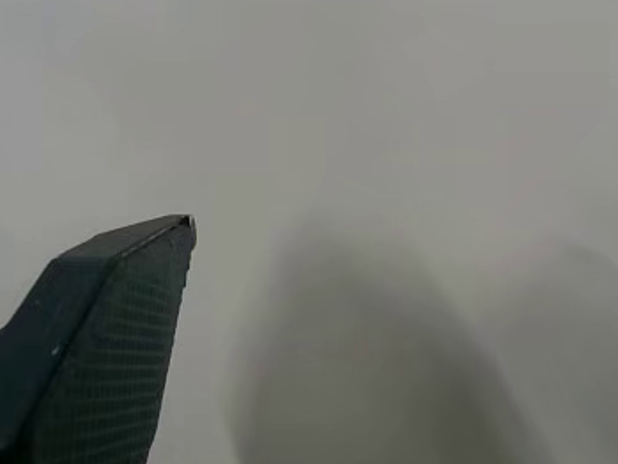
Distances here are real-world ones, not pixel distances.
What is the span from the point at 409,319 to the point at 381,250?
0.042 ft

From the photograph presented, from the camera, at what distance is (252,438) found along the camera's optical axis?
109mm

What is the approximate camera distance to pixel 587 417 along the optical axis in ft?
0.327

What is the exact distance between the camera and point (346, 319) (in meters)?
0.115

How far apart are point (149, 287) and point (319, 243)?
41 mm

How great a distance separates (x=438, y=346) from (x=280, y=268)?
29mm

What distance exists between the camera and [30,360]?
6.5 cm

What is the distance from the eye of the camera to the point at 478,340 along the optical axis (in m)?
0.109

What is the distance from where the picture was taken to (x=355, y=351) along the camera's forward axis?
113 mm

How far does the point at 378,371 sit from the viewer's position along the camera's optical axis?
111 millimetres

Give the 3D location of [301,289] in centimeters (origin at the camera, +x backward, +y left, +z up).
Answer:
(-11.7, 0.1, -1.0)

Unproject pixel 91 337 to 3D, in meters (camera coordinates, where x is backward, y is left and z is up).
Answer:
(-0.071, 0.021, -0.010)

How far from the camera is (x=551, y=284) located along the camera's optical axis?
0.105 meters

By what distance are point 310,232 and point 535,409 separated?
47 millimetres

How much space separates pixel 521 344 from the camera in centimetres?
10.7

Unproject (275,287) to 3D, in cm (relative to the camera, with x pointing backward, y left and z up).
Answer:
(-11.8, 0.5, -0.9)
